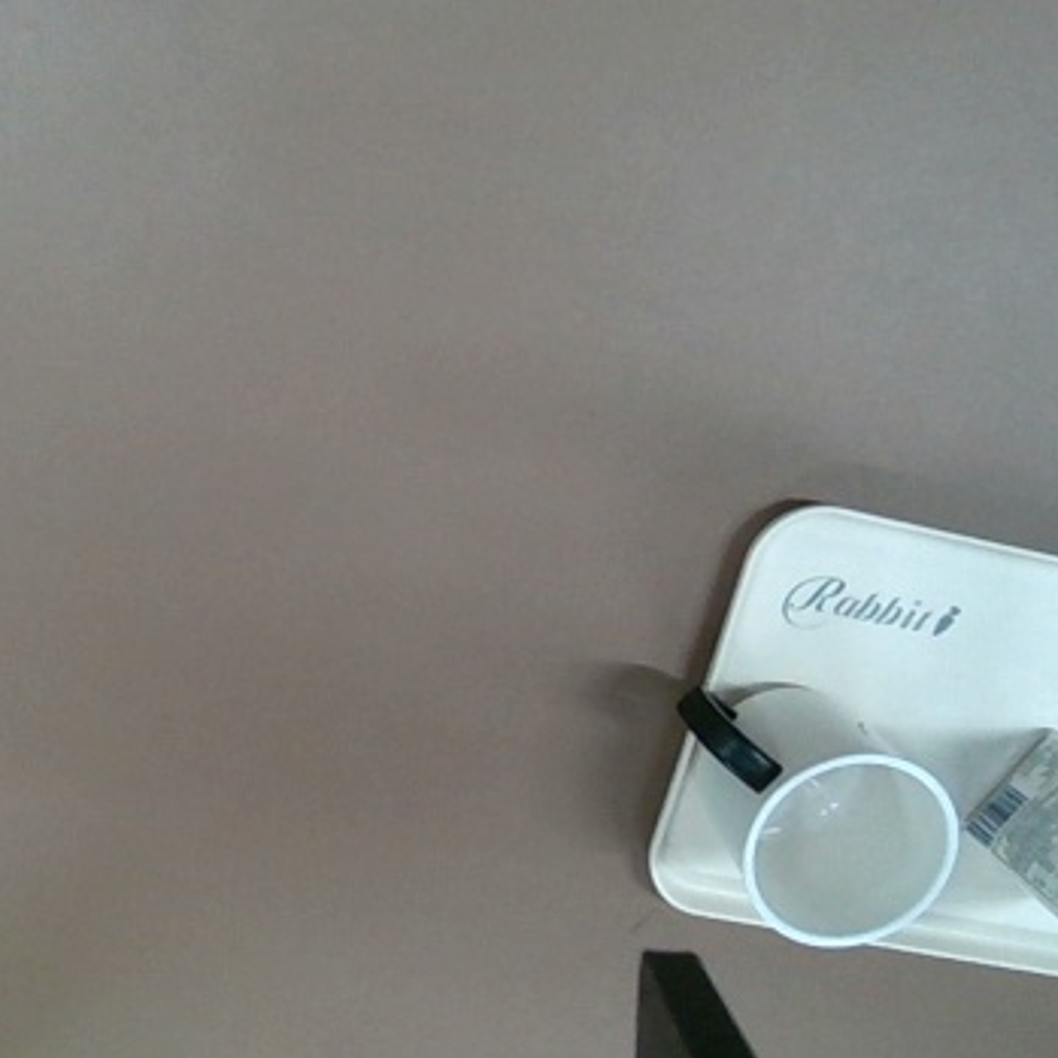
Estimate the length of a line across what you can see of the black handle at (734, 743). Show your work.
Actual size ≈ 5.5 cm
Endpoints: (685, 694), (773, 782)
Size in the image = √((773 − 685)² + (782 − 694)²) = 124 px
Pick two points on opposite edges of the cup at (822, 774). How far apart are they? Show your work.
Actual size ≈ 11.8 cm
Endpoints: (789, 686), (884, 935)
Size in the image = √((884 − 789)² + (935 − 686)²) = 267 px
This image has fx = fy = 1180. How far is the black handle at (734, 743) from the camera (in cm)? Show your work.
Depth = focal length × actual size / size in the image = 1180 × 5.5 / 124 = 52.3 cm
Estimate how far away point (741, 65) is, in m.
0.495
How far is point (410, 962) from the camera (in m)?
0.616
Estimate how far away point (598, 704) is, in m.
0.579
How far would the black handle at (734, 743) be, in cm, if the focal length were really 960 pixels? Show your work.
Depth = focal length × actual size / size in the image = 960 × 5.5 / 124 = 42.6 cm
